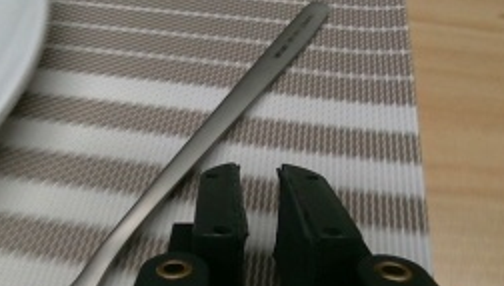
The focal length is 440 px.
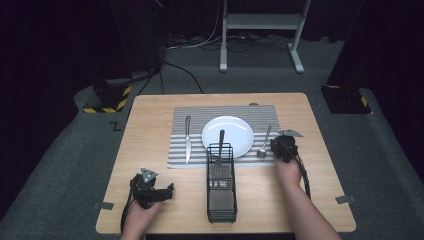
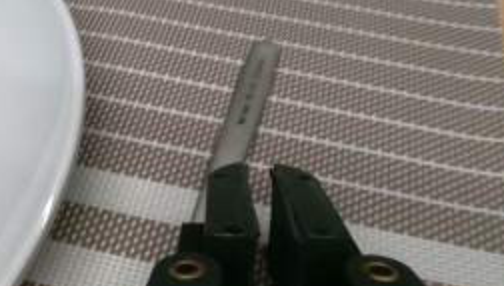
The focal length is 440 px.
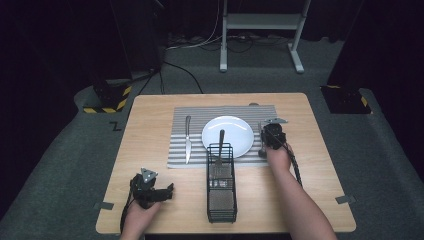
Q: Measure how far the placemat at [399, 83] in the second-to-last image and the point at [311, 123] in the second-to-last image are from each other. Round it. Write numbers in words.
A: four centimetres
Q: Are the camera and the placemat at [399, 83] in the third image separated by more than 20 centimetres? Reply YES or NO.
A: NO
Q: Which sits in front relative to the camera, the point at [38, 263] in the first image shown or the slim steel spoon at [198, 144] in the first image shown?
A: the point at [38, 263] in the first image shown
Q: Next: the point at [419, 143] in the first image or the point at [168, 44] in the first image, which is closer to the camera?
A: the point at [419, 143] in the first image
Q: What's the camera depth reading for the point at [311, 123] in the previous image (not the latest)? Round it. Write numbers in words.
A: fourteen centimetres
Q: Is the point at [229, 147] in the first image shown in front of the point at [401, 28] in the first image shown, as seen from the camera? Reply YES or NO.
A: YES
